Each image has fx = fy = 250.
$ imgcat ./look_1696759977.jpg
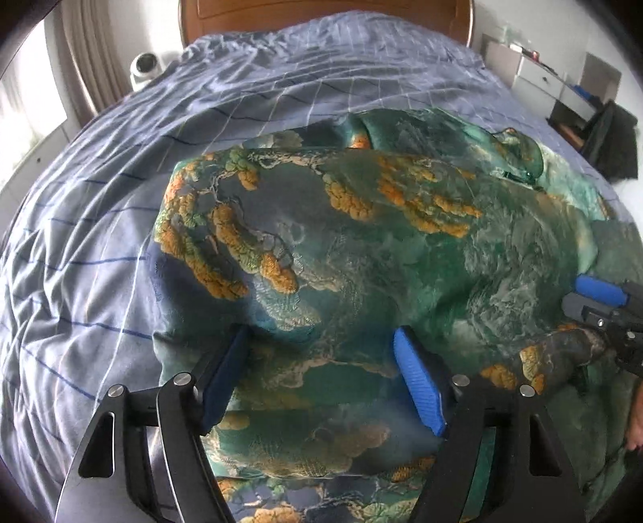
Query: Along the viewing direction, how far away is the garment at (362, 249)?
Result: Roughly 0.11 meters.
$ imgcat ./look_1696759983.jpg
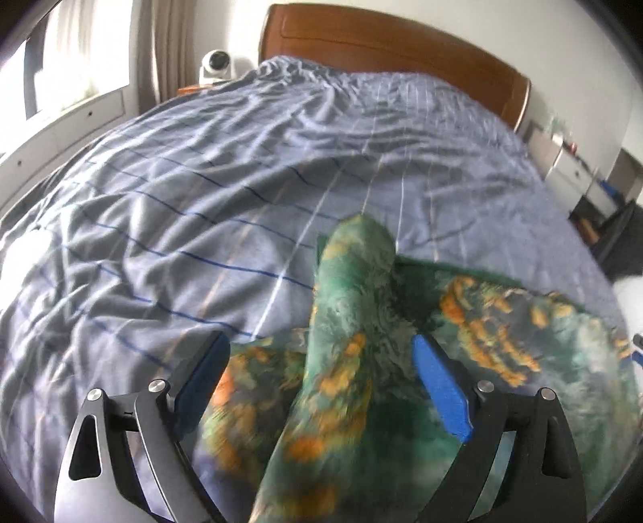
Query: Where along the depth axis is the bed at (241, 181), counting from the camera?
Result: Estimated at 0.24 meters.
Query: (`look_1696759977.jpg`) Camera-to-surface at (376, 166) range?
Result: Approximately 0.12 meters.
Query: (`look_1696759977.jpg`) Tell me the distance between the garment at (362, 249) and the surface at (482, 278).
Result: Straight line: 0.07 meters.
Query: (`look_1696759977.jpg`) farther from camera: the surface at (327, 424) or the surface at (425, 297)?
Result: The surface at (425, 297) lies farther out.
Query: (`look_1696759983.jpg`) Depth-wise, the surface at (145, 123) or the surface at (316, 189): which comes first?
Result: The surface at (316, 189) is in front.
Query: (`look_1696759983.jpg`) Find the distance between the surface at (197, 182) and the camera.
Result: The depth is 0.23 meters.
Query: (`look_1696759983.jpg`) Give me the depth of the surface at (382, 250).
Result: It's about 0.14 meters away.
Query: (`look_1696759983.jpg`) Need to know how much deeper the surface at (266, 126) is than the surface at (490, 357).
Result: The gap is 0.30 meters.
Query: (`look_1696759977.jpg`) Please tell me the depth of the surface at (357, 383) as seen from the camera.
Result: Somewhere near 0.09 meters.
